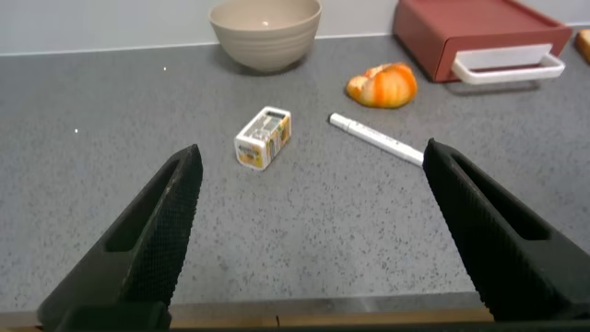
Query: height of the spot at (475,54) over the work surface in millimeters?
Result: 53 mm
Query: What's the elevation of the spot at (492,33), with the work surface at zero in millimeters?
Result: 81 mm
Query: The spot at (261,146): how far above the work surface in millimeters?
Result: 38 mm
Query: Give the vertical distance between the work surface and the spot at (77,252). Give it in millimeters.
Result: 0 mm
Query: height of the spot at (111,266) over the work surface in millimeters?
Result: 204 mm
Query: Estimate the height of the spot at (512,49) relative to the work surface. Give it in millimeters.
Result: 57 mm
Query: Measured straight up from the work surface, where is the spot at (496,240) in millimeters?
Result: 195 mm
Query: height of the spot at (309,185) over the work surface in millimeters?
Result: 0 mm
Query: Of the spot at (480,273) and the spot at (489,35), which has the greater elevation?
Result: the spot at (480,273)
